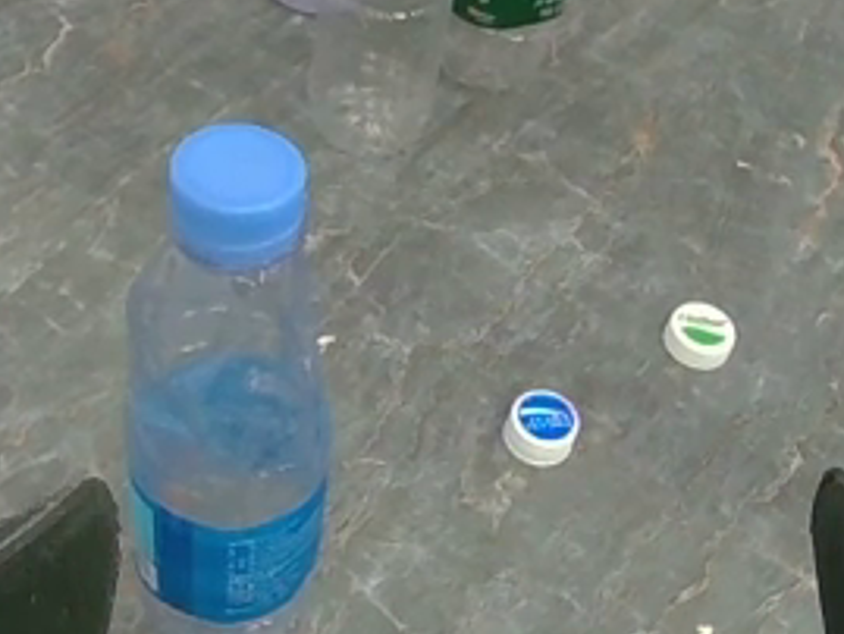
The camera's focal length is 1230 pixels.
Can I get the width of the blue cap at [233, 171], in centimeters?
3.1 centimeters.

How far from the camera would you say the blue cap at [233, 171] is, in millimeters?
289 millimeters.

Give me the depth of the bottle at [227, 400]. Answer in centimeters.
32.3 centimeters.

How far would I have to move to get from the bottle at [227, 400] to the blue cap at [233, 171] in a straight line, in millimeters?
65 millimeters.

